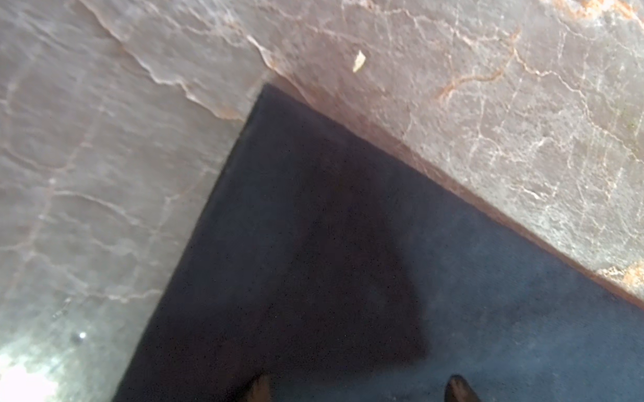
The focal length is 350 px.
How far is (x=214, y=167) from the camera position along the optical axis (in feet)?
0.320

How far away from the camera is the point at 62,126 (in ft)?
0.289

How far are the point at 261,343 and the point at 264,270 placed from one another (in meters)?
0.019

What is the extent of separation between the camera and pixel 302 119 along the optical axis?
0.103 meters

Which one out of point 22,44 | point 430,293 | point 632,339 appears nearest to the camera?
point 22,44

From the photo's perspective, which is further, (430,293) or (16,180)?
(430,293)

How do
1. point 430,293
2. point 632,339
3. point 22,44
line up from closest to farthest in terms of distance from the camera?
point 22,44
point 430,293
point 632,339

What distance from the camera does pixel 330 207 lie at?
0.104 meters

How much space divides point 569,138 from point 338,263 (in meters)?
0.109

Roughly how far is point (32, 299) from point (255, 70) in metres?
0.074

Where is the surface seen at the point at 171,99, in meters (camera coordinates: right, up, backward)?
(-0.038, 0.024, -0.094)

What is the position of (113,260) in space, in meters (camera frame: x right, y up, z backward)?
(-0.050, -0.013, -0.092)

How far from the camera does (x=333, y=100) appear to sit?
0.106m

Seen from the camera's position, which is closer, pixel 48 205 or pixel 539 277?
pixel 48 205

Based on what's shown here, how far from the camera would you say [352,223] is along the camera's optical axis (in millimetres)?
106

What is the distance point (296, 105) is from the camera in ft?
0.338

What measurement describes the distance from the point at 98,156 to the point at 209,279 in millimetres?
38

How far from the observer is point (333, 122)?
0.106 m

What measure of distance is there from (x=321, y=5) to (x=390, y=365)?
105mm

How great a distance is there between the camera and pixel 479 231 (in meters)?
0.120

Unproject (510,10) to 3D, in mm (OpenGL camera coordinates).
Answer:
(70, 67, -124)

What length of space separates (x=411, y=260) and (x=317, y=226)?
0.033 m

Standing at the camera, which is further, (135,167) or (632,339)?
(632,339)
